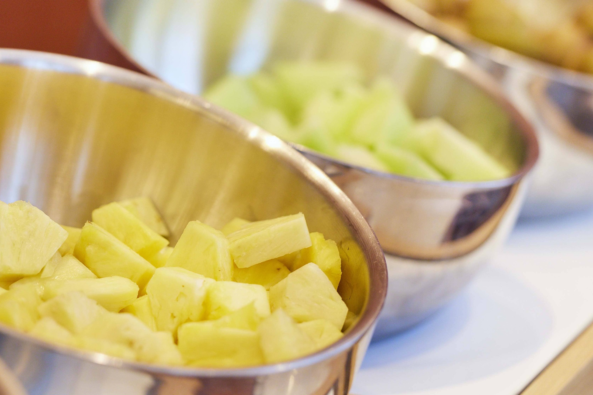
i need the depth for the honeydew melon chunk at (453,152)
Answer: About 66.4cm from the camera.
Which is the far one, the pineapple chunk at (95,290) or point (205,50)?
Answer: Point (205,50) is deeper.
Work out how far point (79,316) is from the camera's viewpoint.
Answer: Roughly 42.8cm from the viewpoint.
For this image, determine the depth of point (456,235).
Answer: It's roughly 58.3cm from the lens.
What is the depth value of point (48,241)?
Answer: Its depth is about 47.6cm.
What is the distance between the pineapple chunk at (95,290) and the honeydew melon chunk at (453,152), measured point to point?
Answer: Straight line: 27.4cm.
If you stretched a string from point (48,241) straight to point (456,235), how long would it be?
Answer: Close to 20.3cm.
